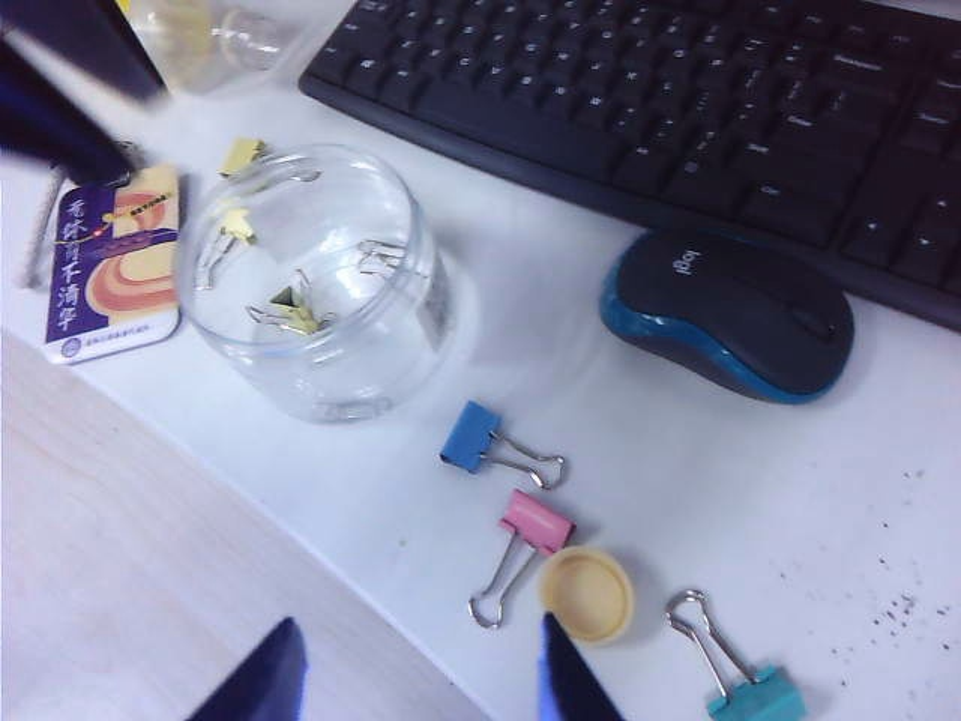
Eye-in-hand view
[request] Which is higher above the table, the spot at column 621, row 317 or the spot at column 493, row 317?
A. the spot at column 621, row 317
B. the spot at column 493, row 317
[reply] A
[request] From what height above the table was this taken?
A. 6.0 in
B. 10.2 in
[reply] B
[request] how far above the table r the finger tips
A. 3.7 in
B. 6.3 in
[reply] B
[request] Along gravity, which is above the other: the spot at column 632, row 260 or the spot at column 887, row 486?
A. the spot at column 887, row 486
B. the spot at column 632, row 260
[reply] B
